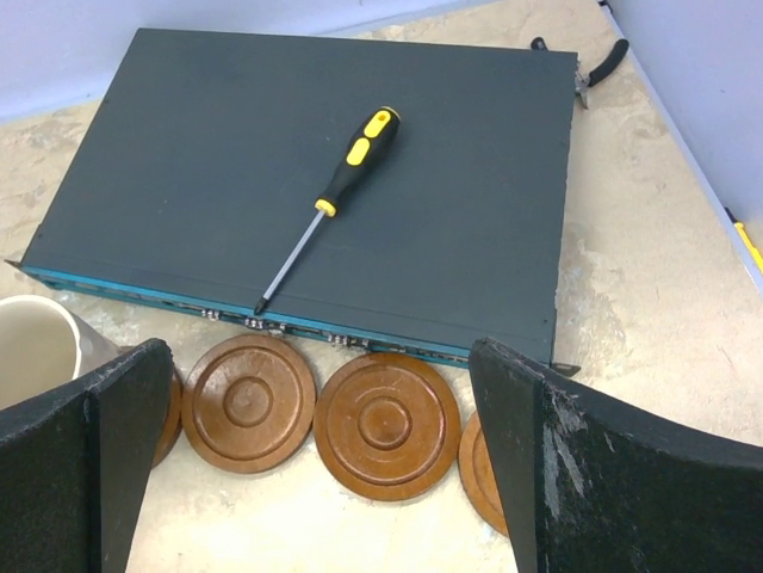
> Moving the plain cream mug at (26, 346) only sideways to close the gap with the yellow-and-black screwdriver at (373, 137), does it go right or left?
right
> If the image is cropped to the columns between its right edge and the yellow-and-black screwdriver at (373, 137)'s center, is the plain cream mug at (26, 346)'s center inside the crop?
no
